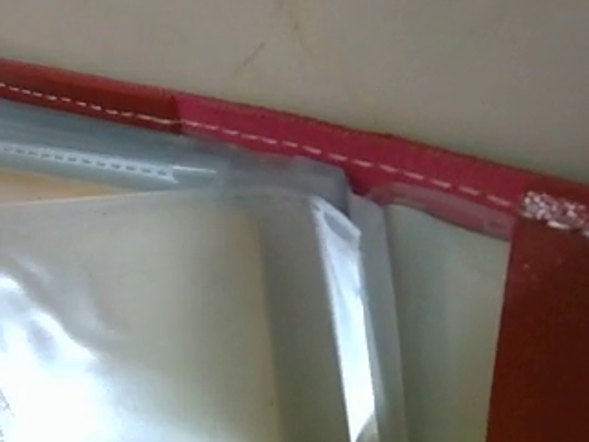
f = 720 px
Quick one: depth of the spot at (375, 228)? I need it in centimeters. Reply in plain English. It's about 6.7 cm away.
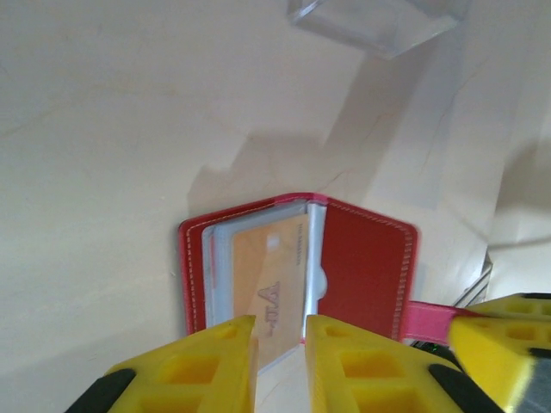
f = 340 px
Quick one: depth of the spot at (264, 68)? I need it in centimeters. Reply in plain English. It's about 16.2 cm away.
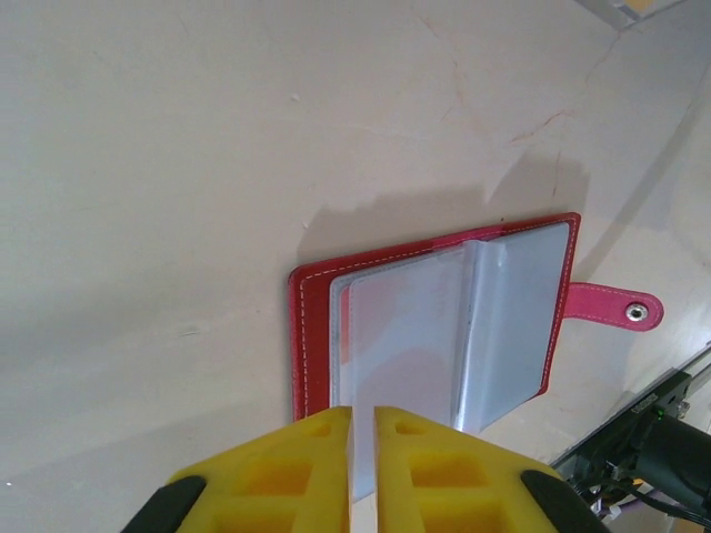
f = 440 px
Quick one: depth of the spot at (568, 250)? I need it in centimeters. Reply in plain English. It's about 21.1 cm away.
